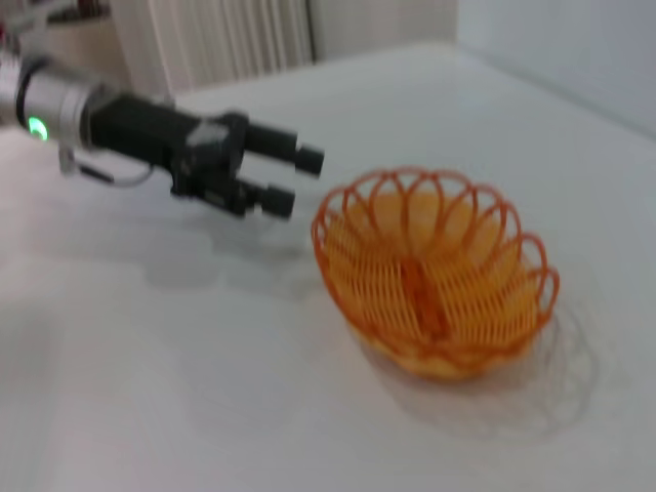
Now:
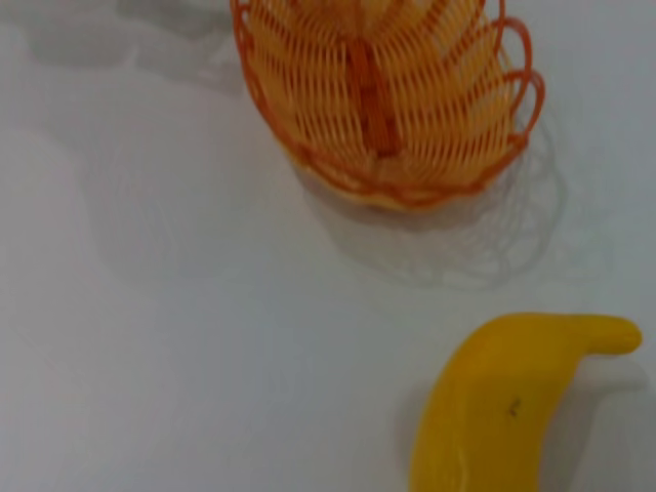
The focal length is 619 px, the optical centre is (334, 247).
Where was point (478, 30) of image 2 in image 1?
[503, 245]
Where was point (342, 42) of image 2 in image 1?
[397, 261]
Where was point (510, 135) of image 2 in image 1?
[538, 314]
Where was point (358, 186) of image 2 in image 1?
[416, 351]
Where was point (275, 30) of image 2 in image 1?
[345, 254]
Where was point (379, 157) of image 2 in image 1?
[433, 339]
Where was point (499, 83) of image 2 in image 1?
[525, 280]
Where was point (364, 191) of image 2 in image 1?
[421, 355]
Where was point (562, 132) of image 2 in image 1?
[588, 317]
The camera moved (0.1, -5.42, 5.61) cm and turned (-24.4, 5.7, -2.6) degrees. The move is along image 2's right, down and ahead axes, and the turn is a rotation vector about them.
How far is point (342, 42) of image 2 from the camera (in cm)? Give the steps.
In image 1: (397, 261)
Lens distortion: small
With the camera's turn undone = (397, 261) rotated by (24.4, -5.7, 2.6) degrees = (343, -15)
Disparity in y = -15 − 42 = -57 px
Pixels from centre = -15 − 247 = -262 px
Depth = (focal length × move down − pixels from centre × move ahead) / disparity = (619 × (-5.42) − (-262) × 5.61) / (-57) = (-3354.98 − (-1469.82)) / (-57) = -1885.16 / (-57) = 33.1 cm
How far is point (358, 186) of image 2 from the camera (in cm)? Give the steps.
In image 1: (416, 351)
Lens distortion: small
With the camera's turn undone = (416, 351) rotated by (24.4, -5.7, 2.6) degrees = (355, 85)
Disparity in y = 85 − 186 = -101 px
Pixels from centre = 85 − 247 = -162 px
Depth = (focal length × move down − pixels from centre × move ahead) / disparity = (619 × (-5.42) − (-162) × 5.61) / (-101) = (-3354.98 − (-908.82)) / (-101) = -2446.16 / (-101) = 24.2 cm
